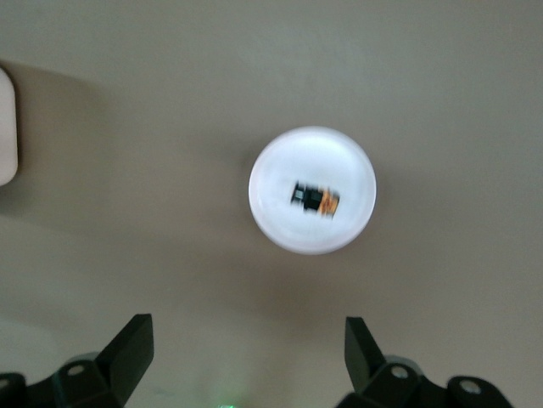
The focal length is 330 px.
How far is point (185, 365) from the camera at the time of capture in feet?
2.031

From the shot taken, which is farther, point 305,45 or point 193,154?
point 193,154

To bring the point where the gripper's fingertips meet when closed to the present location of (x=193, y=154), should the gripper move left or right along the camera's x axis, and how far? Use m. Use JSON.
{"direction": "left", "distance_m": 0.112}

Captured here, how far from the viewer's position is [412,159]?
0.465 meters

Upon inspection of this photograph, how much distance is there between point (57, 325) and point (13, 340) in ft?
0.368

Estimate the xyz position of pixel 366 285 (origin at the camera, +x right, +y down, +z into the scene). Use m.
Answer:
(0.150, 0.128, 0.528)

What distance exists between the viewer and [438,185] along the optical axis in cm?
47.1

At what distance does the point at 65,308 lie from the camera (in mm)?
613

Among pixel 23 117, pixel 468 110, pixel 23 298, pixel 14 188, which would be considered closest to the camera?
pixel 468 110

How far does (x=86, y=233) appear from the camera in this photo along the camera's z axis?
561mm

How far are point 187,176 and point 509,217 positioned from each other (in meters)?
0.481

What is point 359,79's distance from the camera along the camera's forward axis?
44.3 cm

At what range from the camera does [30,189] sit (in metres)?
0.550

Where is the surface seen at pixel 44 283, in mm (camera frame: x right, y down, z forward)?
(-424, 145, 602)

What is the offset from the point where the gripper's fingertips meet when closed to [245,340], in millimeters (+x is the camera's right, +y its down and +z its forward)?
(-39, 182, 422)

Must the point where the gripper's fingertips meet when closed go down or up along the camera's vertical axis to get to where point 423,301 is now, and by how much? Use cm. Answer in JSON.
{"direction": "down", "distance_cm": 9.4}

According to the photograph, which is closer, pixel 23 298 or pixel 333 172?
pixel 333 172

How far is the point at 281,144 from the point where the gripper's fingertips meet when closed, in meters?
0.337

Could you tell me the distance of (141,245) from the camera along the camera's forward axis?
0.555 m

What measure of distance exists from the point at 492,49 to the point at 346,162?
0.229 metres

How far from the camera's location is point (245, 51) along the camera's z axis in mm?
450

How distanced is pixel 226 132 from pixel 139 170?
6.10 inches

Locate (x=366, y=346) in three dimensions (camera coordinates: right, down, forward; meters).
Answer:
(0.034, 0.052, 0.121)

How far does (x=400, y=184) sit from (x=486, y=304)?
0.802 feet

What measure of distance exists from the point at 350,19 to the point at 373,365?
0.435 meters

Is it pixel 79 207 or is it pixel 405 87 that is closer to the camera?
pixel 405 87

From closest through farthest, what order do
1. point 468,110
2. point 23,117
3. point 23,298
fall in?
point 468,110 → point 23,117 → point 23,298
